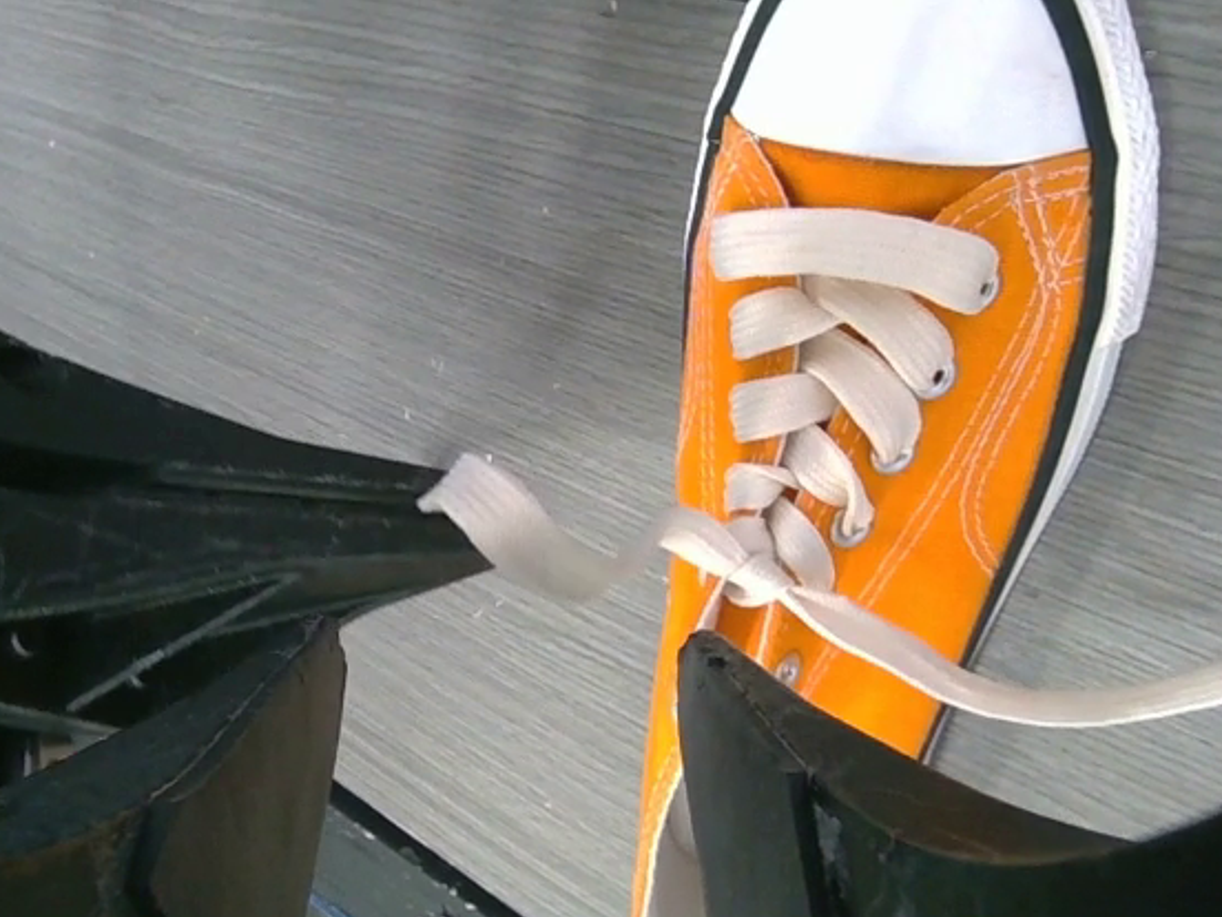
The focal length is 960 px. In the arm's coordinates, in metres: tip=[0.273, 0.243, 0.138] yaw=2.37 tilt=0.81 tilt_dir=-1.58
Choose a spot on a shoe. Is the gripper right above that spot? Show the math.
Shoe: at (928, 176)
Going straight down, the gripper lands at: (669, 542)
Error right in the picture ≈ 0.033 m
Error up in the picture ≈ 0.069 m
Picture right, in the arm's axes = (cos(yaw), sin(yaw)) = (cos(2.37), sin(2.37)) = (-0.717, 0.697)
Picture up, in the arm's axes = (-sin(yaw), cos(yaw)) = (-0.697, -0.717)
Move = error right × picture right + error up × picture up = 0.033 × (-0.717, 0.697) + 0.069 × (-0.697, -0.717) = (-0.072, -0.026) m
Goal = tip + move = (0.273, 0.243) + (-0.072, -0.026) = (0.201, 0.217) m
Length of the move = √((-0.072)² + (-0.026)²) = 0.077 m
Lined up (within 0.02 m)? 0.077 ≥ 0.02, so no
